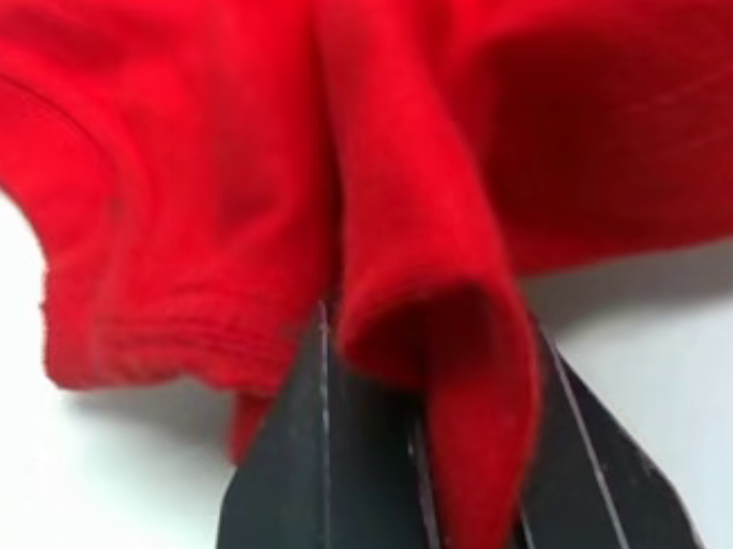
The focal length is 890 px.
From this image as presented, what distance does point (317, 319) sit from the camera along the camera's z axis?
0.074 metres

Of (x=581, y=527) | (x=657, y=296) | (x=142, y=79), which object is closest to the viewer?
(x=581, y=527)

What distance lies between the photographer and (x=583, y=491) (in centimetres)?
6.4

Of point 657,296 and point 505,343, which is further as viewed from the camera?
point 657,296

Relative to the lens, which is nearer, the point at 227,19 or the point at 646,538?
the point at 646,538

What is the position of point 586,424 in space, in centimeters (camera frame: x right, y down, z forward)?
(1.7, 1.1, 6.9)

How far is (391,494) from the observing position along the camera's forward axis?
0.062 metres

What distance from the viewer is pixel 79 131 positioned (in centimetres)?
13.5

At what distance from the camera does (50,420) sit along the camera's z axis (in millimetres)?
130

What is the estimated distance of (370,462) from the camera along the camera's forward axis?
0.210 feet

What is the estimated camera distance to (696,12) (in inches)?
3.09

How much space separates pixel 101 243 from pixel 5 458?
0.037m

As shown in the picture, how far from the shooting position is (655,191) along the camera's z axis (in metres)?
0.086

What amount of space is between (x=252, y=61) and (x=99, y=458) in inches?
2.29

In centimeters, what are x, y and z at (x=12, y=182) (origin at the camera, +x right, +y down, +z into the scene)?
(-5.6, -1.5, 13.5)

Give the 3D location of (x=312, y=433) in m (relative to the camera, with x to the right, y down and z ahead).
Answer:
(-0.004, 0.012, 0.066)

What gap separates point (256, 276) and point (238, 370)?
10 mm

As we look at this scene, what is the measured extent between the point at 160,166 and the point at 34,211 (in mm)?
24

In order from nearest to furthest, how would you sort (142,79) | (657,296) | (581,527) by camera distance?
(581,527) < (657,296) < (142,79)

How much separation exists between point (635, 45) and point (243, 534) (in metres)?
0.054

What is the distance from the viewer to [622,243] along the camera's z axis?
91 mm

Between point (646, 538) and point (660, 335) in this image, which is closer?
point (646, 538)

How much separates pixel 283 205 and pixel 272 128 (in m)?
0.011
